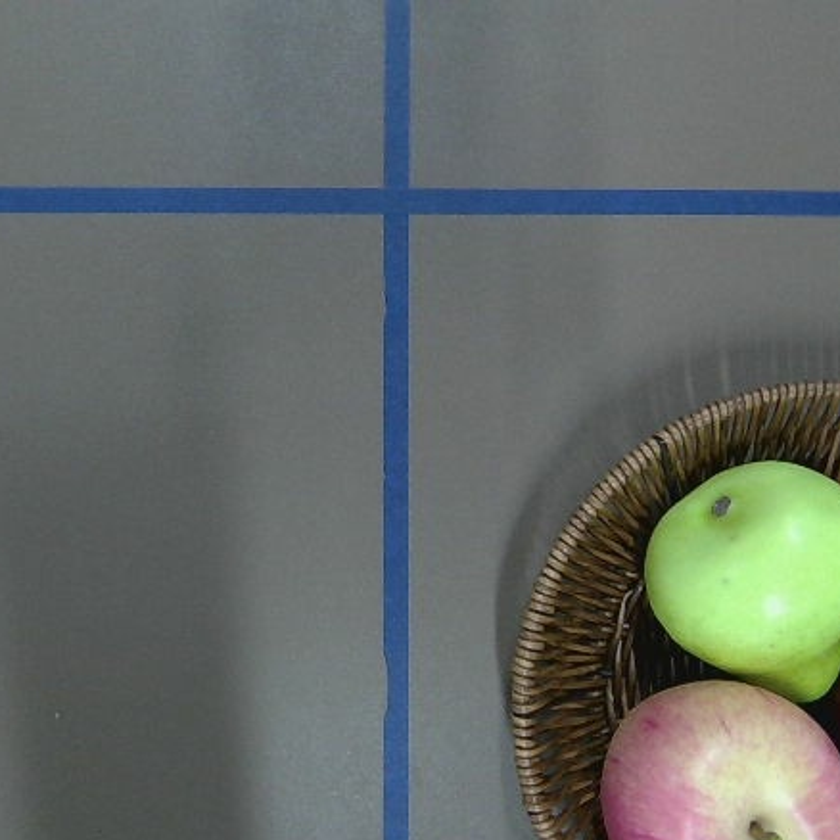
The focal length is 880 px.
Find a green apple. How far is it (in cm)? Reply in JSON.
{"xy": [768, 557], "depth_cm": 28.8}
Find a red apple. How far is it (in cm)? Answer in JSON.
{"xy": [729, 804], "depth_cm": 27.6}
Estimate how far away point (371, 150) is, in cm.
35.2
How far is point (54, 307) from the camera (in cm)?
34.9
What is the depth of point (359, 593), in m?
0.35
